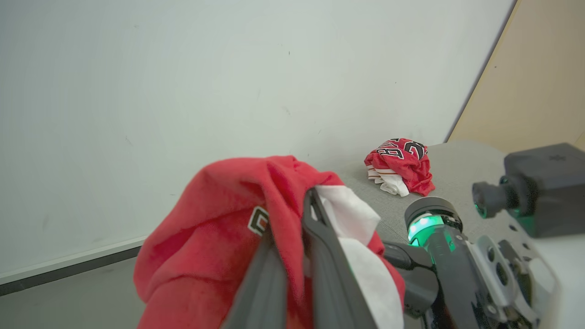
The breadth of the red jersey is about 15 centimetres.
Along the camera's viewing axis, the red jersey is 50 centimetres out.
